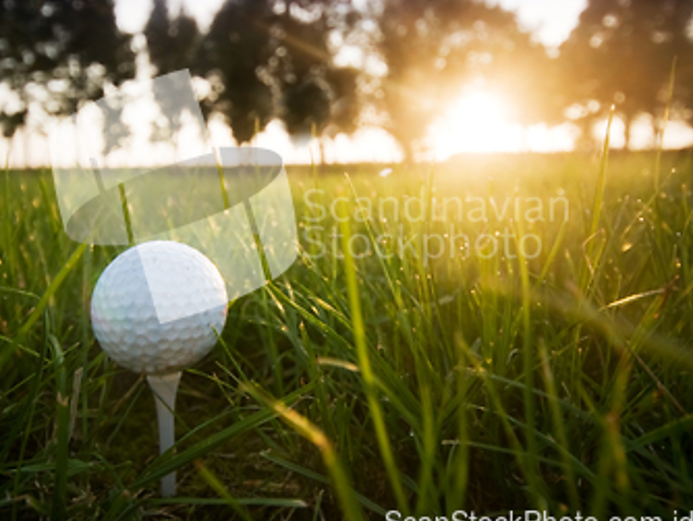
Input: Estimate the camera's range to the white golf ball at <158, 308>. I need it in m.
Output: 0.173 m
Input: Estimate the camera's range to the spot at <150, 341>. I need it in m.
Output: 0.169 m
Input: Estimate the camera's range to the white golf tee at <164, 420>. I need it in m.
Output: 0.173 m
Input: Estimate the camera's range to the spot at <196, 335>. I need it in m.
Output: 0.175 m
Input: Estimate the camera's range to the spot at <158, 343>. I need it in m.
Output: 0.170 m
